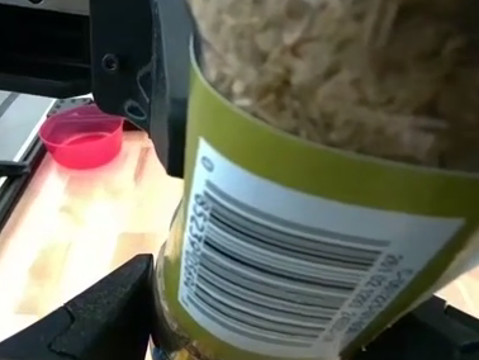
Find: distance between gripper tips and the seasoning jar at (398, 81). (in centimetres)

approx. 7.8 centimetres

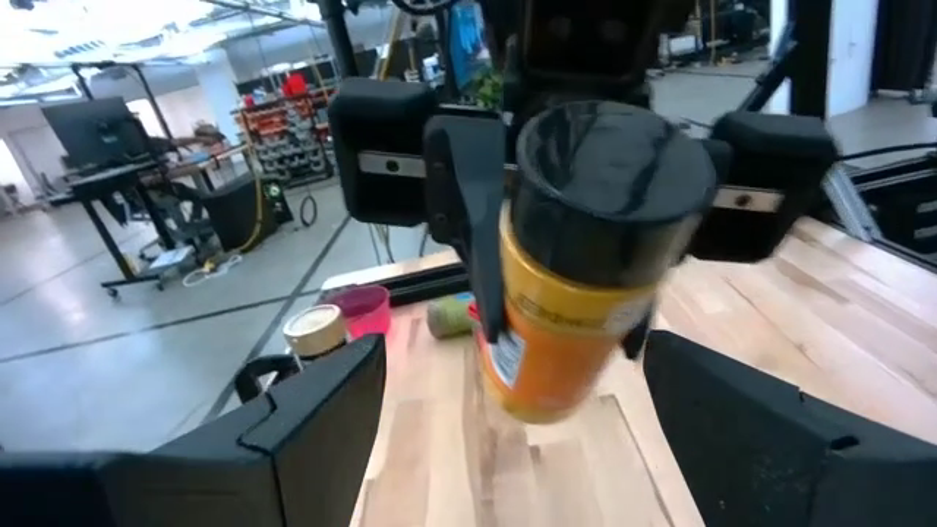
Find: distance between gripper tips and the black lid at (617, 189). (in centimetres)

approx. 4.2 centimetres

